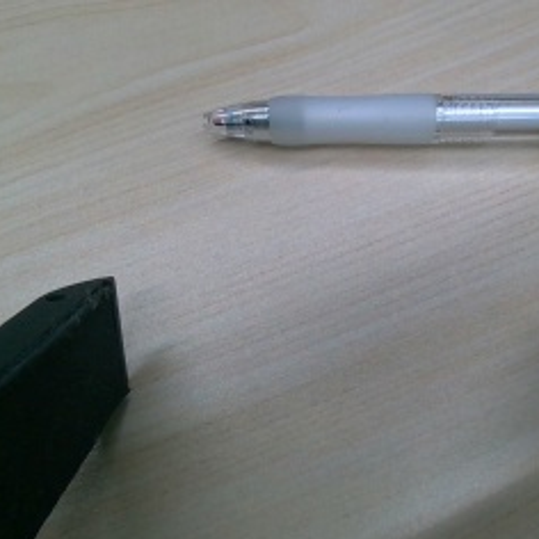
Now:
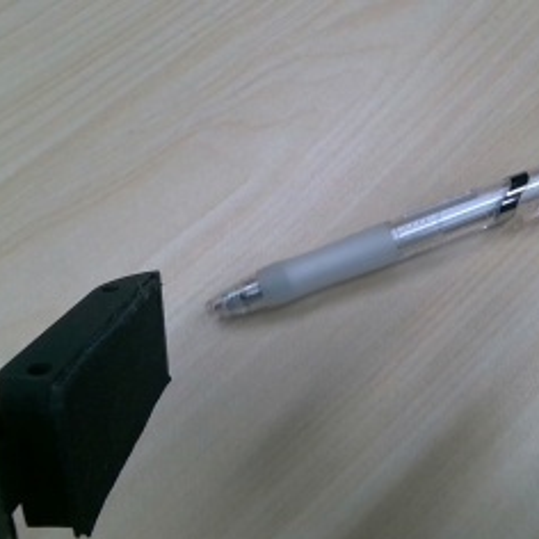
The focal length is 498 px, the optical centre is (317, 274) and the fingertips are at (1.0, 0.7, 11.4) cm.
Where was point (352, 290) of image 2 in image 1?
[370, 161]
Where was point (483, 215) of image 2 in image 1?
out of view
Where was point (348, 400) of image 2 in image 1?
[324, 261]
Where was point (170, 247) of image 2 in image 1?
[195, 64]
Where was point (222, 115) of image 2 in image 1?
out of view
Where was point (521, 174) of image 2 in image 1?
out of view
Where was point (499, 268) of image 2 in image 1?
out of view
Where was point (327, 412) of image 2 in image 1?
[297, 265]
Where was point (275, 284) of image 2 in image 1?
[287, 119]
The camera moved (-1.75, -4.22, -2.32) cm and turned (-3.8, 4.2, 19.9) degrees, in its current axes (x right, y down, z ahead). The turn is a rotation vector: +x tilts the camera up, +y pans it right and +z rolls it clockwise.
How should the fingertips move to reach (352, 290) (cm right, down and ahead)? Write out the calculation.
Match in image 1: (370, 161)
Lens distortion: small
Without the rotation = (370, 161) rotated by (3.8, -4.2, -19.9) degrees = (287, 121)
Shift in y = 121 − 290 = -169 px
Pixels from centre = 121 − 274 = -153 px
Depth = (focal length × move down − pixels from centre × move ahead) ÷ shift = (498 × (-4.22) − (-153) × (-2.32)) ÷ (-169) = (-2101.56 − 354.96) ÷ (-169) = -2456.52 ÷ (-169) = 14.5 cm
Right of the camera = (x − centre x) × depth ÷ focal length = (352 − 317) × 14.5 ÷ 498 = 1.0 cm
Down from the camera = (y − centre y) × depth ÷ focal length = (290 − 274) × 14.5 ÷ 498 = 0.5 cm
Offset = (right, down, depth) − fingertips = (1.0, 0.5, 14.5) − (1.0, 0.7, 11.4) = (0.0, -0.2, 3.1) cm
Between the fingers? no
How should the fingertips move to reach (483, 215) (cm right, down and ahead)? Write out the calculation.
Match in image 1: out of view, so can't triangulate
Depth ≈ 14.1 cm
Right of the camera = (x − centre x) × depth ÷ focal length = (483 − 317) × 14.1 ÷ 498 = 4.7 cm
Down from the camera = (y − centre y) × depth ÷ focal length = (215 − 274) × 14.1 ÷ 498 = -1.7 cm
Offset = (right, down, depth) − fingertips = (4.7, -1.7, 14.1) − (1.0, 0.7, 11.4) = (3.7, -2.4, 2.7) cm
Between the fingers? no
